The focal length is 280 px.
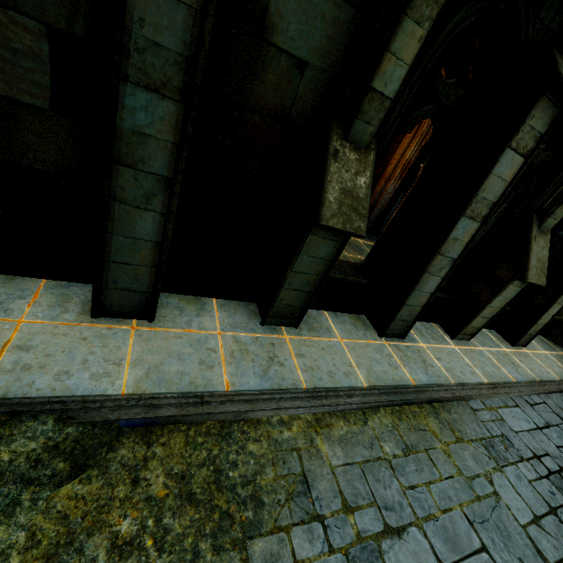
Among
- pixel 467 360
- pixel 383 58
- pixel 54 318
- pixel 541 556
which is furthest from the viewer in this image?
pixel 467 360

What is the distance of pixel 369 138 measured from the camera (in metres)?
3.60

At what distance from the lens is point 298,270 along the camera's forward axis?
409 cm

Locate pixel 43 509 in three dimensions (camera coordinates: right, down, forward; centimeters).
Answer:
(-193, 185, 229)

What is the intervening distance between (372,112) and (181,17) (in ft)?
7.26

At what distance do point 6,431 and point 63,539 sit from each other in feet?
3.44

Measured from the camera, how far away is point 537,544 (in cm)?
371

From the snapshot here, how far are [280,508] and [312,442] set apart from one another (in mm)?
888

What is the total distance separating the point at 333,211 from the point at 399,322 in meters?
3.23

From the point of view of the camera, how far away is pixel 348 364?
15.3 ft

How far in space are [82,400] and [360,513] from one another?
10.6ft

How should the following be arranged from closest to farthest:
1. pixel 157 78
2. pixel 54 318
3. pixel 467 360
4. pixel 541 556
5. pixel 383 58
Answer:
pixel 157 78
pixel 383 58
pixel 54 318
pixel 541 556
pixel 467 360

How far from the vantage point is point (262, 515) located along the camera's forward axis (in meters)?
2.81

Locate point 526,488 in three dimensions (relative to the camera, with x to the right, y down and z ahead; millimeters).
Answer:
(3831, 3240, 4402)

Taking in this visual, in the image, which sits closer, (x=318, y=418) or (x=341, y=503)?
(x=341, y=503)

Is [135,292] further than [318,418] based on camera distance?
No

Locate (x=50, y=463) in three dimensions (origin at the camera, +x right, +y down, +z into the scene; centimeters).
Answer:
(-205, 161, 250)

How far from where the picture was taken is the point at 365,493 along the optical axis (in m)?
3.39

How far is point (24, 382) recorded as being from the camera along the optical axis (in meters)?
2.68

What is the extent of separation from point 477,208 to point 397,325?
8.16 feet

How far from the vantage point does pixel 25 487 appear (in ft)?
7.63

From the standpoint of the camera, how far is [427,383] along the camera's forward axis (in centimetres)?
507

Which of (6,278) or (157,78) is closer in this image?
(157,78)
